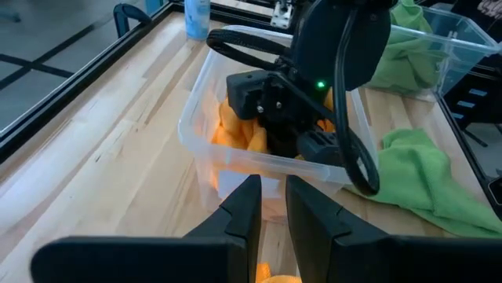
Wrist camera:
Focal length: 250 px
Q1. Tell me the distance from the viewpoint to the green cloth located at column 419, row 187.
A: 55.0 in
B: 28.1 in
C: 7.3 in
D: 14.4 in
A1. D

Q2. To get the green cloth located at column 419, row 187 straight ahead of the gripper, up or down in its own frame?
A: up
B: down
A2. B

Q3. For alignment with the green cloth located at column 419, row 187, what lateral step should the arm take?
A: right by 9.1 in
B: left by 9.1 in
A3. A

